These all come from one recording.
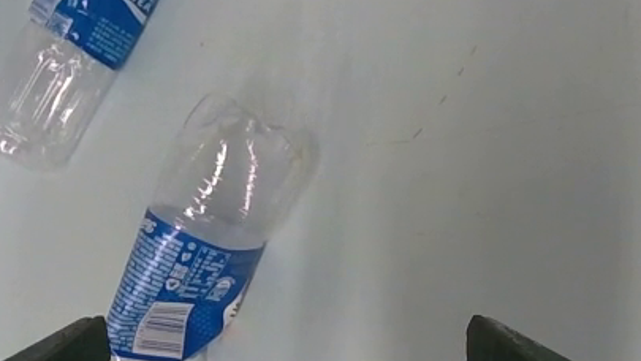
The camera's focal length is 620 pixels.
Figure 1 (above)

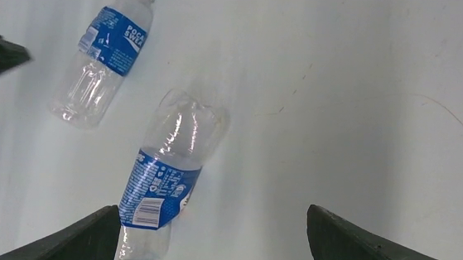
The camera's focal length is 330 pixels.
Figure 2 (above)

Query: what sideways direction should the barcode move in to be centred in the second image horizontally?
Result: right
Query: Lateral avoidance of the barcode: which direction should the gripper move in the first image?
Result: right
